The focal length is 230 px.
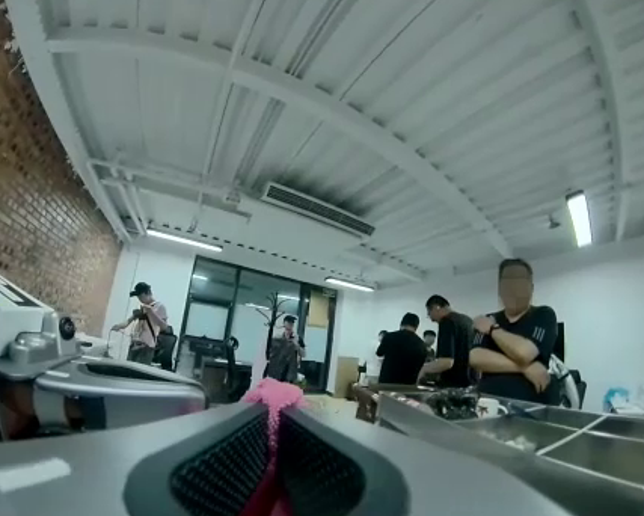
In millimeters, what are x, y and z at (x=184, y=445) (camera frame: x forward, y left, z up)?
(48, 40, -57)

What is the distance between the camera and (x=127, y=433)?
0.141 ft

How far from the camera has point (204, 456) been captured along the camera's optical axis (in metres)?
0.048

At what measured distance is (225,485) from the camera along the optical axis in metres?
0.053

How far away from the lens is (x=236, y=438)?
0.063m

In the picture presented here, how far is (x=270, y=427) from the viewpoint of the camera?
0.280 ft

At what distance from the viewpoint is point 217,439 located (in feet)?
0.184

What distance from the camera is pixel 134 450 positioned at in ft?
0.124

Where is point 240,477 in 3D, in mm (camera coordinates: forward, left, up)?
(60, 28, -84)

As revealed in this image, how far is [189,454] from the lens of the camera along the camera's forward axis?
44 mm

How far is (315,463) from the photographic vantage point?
6.6cm
